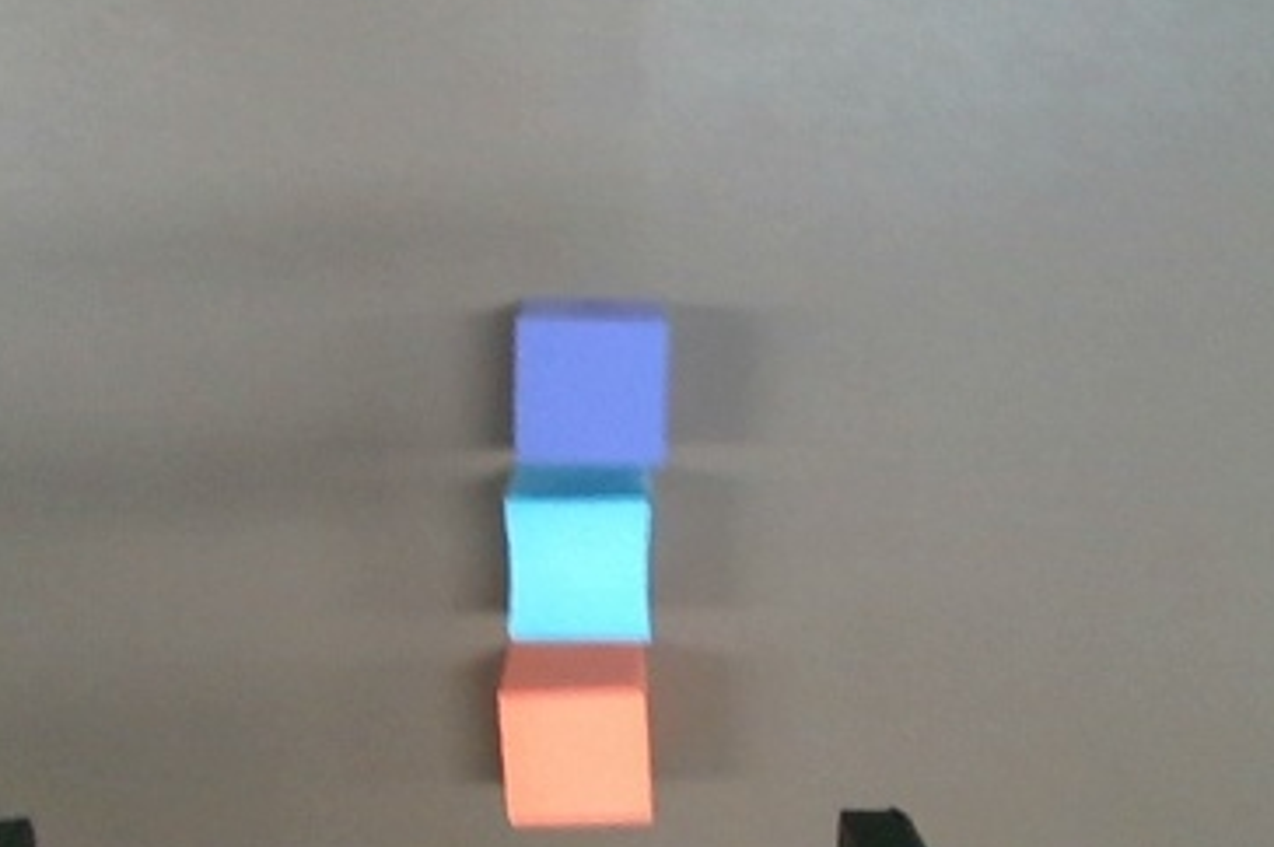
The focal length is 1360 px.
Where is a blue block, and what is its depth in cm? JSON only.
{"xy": [579, 526], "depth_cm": 57.0}
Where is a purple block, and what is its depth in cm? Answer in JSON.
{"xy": [586, 355], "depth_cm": 54.8}
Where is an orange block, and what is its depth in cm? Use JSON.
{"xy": [572, 701], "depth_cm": 57.9}
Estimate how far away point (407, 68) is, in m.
0.59
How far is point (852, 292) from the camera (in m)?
0.60
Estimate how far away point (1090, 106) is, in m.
0.57
